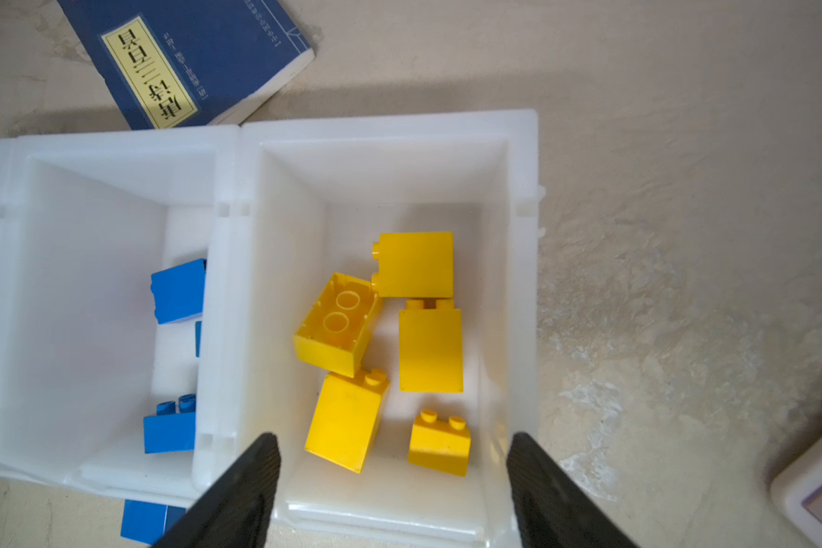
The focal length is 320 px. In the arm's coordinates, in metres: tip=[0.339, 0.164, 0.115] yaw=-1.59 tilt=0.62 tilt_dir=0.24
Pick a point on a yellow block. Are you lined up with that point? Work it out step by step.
Yellow block: at (344, 426)
Where the gripper would land if it went straight down: (415, 400)
Offset right in the picture ≈ -0.036 m
Offset up in the picture ≈ -0.013 m
Picture right, in the arm's axes = (cos(yaw), sin(yaw)) = (cos(-1.59), sin(-1.59)) = (-0.019, -1.000)
Picture up, in the arm's axes = (-sin(yaw), cos(yaw)) = (1.000, -0.019)
Move = offset right · picture right + offset up · picture up = -0.036 · (-0.019, -1.000) + (-0.013) · (1.000, -0.019) = (-0.012, 0.036) m
Goal = tip + move = (0.339, 0.164) + (-0.012, 0.036) = (0.327, 0.200) m
Length of the move = √((-0.012)² + 0.036²) = 0.038 m
Lined up (within 0.02 m)? 0.038 ≥ 0.02, so no
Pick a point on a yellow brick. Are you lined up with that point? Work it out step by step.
Yellow brick: at (441, 440)
Where the gripper would land if it went straight down: (415, 400)
Offset right in the picture ≈ 0.012 m
Offset up in the picture ≈ -0.022 m
Picture right, in the arm's axes = (cos(yaw), sin(yaw)) = (cos(-1.59), sin(-1.59)) = (-0.019, -1.000)
Picture up, in the arm's axes = (-sin(yaw), cos(yaw)) = (1.000, -0.019)
Move = offset right · picture right + offset up · picture up = 0.012 · (-0.019, -1.000) + (-0.022) · (1.000, -0.019) = (-0.022, -0.012) m
Goal = tip + move = (0.339, 0.164) + (-0.022, -0.012) = (0.317, 0.152) m
Length of the move = √((-0.022)² + (-0.012)²) = 0.025 m
Lined up (within 0.02 m)? 0.025 ≥ 0.02, so no
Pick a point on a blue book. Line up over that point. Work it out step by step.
Blue book: at (192, 63)
Where the gripper would land if it went straight down: (415, 400)
Offset right in the picture ≈ -0.156 m
Offset up in the picture ≈ 0.205 m
Picture right, in the arm's axes = (cos(yaw), sin(yaw)) = (cos(-1.59), sin(-1.59)) = (-0.019, -1.000)
Picture up, in the arm's axes = (-sin(yaw), cos(yaw)) = (1.000, -0.019)
Move = offset right · picture right + offset up · picture up = -0.156 · (-0.019, -1.000) + 0.205 · (1.000, -0.019) = (0.208, 0.152) m
Goal = tip + move = (0.339, 0.164) + (0.208, 0.152) = (0.547, 0.316) m
Length of the move = √(0.208² + 0.152²) = 0.258 m
Lined up before the move (within 0.02 m)? 0.258 ≥ 0.02, so no
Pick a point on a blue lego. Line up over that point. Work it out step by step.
Blue lego: at (176, 284)
Where the gripper would land if it went straight down: (415, 400)
Offset right in the picture ≈ -0.153 m
Offset up in the picture ≈ 0.059 m
Picture right, in the arm's axes = (cos(yaw), sin(yaw)) = (cos(-1.59), sin(-1.59)) = (-0.019, -1.000)
Picture up, in the arm's axes = (-sin(yaw), cos(yaw)) = (1.000, -0.019)
Move = offset right · picture right + offset up · picture up = -0.153 · (-0.019, -1.000) + 0.059 · (1.000, -0.019) = (0.062, 0.152) m
Goal = tip + move = (0.339, 0.164) + (0.062, 0.152) = (0.401, 0.316) m
Length of the move = √(0.062² + 0.152²) = 0.164 m
Lined up before the move (within 0.02 m)? 0.164 ≥ 0.02, so no
